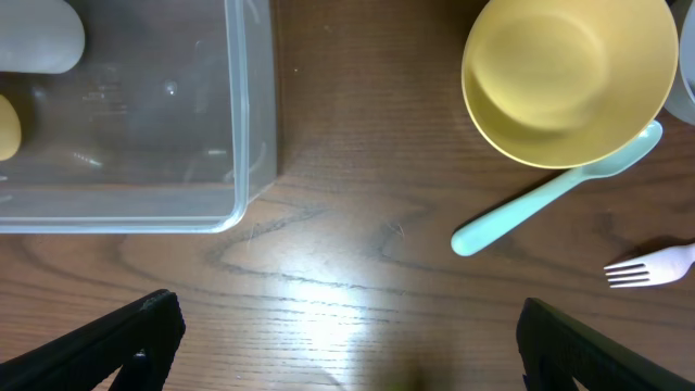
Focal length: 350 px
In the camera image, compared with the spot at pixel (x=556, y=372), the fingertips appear higher.
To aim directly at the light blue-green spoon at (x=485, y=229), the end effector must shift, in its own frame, down.
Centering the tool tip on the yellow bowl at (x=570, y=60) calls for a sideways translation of 6.1 in right.
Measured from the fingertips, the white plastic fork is 11.1 in away.
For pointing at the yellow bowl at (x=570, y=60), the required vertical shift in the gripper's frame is up.
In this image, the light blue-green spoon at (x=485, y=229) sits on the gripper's right.
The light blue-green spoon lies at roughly 10.6 in from the camera.
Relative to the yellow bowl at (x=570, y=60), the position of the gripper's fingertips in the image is lower.
